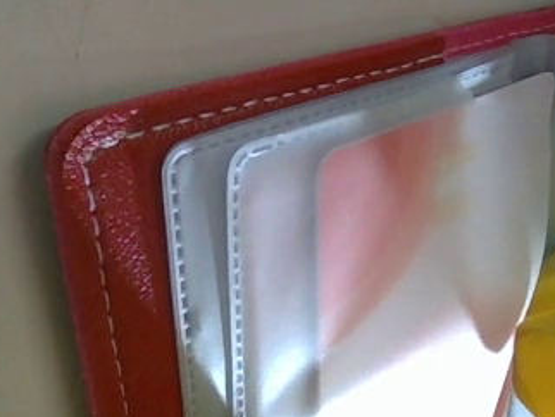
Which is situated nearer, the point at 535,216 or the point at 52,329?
the point at 52,329

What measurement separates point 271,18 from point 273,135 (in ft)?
0.048

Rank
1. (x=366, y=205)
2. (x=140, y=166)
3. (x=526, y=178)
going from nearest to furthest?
1. (x=140, y=166)
2. (x=366, y=205)
3. (x=526, y=178)

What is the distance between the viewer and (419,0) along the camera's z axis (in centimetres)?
9.6

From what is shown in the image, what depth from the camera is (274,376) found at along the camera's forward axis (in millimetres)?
89

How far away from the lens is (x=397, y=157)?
0.300ft

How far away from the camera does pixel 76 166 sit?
6.6 cm

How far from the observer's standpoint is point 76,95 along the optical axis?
6.8 cm

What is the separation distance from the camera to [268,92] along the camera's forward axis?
7.8 cm

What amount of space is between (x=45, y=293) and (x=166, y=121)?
23mm

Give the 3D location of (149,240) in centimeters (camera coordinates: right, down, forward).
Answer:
(-1.4, 0.3, 7.2)

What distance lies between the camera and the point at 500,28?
10.4 centimetres

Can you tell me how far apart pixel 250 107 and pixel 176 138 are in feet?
0.033

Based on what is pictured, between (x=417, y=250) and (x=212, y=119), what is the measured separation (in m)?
0.041

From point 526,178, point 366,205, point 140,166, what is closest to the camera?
point 140,166

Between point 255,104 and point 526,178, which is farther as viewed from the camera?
point 526,178

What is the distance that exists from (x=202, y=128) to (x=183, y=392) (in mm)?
32

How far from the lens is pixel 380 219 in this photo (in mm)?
93

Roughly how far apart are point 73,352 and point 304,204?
0.107 ft

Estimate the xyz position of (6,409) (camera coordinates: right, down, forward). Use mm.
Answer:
(-31, 23, 74)

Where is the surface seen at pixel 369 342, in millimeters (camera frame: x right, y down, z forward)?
(13, 20, 100)

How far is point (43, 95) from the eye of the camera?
0.066 m

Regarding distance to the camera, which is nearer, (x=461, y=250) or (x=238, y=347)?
(x=238, y=347)
